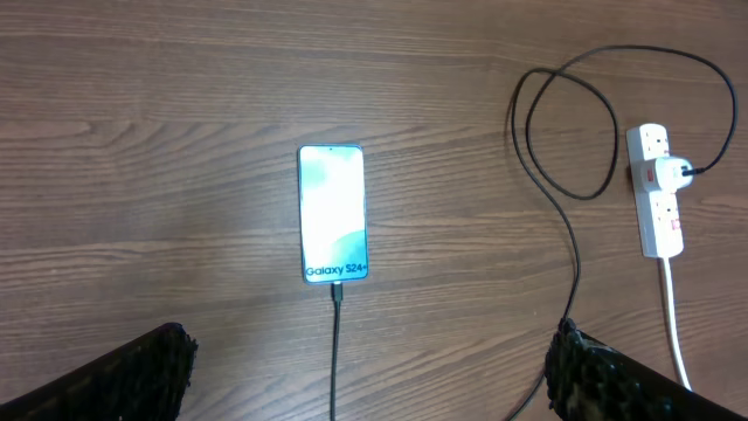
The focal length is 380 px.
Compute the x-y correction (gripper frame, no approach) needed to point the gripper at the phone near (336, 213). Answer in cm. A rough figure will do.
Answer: left by 5, then down by 13
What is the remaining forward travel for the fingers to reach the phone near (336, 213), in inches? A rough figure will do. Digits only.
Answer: 13
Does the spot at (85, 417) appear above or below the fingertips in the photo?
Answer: below
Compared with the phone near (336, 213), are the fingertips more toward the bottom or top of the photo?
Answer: bottom
